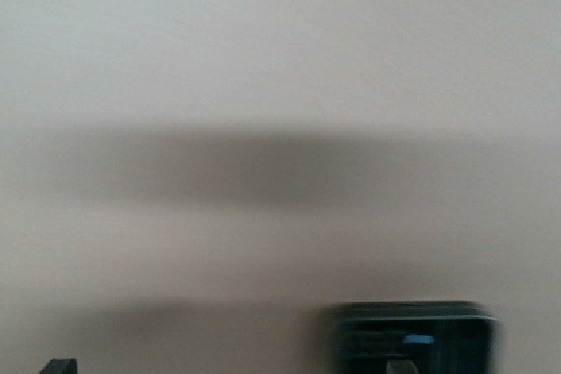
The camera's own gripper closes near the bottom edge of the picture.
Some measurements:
**Question:** In this wrist-cam shot, is the black flip phone located at <445, 336> right of the fingers? Write 1 for yes and 0 for no.
**Answer:** 1

**Question:** From the fingertips, how far forward (along the gripper axis) is the black flip phone located at <445, 336>?
**Answer:** 2.3 inches

